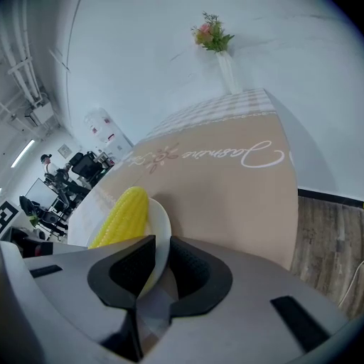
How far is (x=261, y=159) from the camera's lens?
128mm

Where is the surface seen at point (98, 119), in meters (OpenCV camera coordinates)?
(-1.054, -0.838, 1.013)

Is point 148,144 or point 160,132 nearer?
point 148,144

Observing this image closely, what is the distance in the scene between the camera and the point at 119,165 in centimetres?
40.9

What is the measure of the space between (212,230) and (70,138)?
528.8cm

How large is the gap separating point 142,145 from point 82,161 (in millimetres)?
2326

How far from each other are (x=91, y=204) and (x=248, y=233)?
413 mm

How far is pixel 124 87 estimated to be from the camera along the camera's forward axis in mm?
653

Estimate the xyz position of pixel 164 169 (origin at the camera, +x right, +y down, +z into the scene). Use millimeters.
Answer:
(-35, -25, 214)

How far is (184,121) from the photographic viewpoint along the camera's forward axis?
39.8 cm

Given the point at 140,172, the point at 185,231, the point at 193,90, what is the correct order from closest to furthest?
the point at 185,231, the point at 140,172, the point at 193,90

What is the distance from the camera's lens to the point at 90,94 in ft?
2.755

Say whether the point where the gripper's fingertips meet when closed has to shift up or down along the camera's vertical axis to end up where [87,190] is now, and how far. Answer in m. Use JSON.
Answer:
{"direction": "down", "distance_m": 0.048}

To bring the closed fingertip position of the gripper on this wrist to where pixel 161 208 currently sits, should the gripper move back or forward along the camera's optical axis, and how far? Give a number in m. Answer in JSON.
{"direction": "forward", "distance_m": 0.024}

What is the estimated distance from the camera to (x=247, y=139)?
16.6 cm

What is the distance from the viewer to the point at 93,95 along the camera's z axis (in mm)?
841

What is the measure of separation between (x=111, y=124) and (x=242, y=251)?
1.684 meters

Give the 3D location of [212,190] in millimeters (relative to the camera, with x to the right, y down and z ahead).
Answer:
(37, 11, 131)

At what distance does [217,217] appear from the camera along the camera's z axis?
106 mm

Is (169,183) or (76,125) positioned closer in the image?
(169,183)

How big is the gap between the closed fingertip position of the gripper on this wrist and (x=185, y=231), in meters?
0.030

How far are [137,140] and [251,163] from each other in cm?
139.4

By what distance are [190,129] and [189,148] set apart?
12.0cm

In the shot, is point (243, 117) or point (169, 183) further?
point (243, 117)

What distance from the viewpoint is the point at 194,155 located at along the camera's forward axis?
0.661 feet

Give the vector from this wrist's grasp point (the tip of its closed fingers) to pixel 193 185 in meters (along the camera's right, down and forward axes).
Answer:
(0.040, -0.049, 0.047)

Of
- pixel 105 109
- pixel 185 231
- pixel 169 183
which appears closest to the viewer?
pixel 185 231
